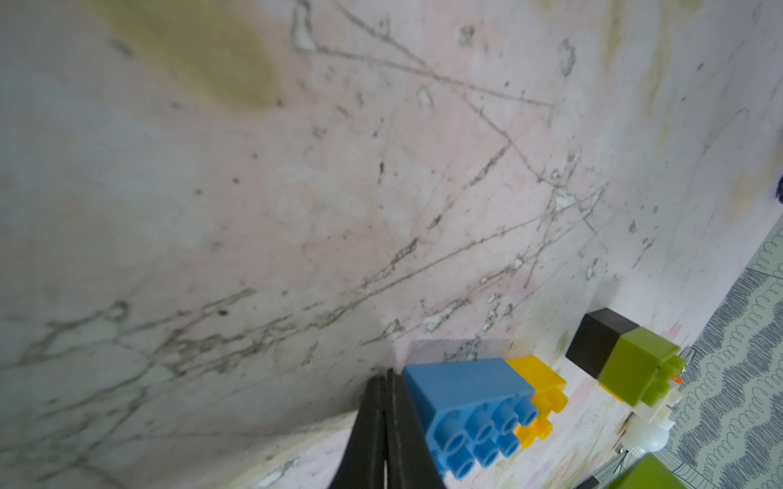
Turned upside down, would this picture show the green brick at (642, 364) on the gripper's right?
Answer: no
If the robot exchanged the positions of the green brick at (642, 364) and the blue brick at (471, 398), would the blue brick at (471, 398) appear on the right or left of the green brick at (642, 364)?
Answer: right
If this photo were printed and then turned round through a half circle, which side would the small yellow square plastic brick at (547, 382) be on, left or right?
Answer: left
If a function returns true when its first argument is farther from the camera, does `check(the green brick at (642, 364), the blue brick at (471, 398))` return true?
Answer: yes
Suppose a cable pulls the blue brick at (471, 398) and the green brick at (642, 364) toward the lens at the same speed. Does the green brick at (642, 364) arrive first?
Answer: no
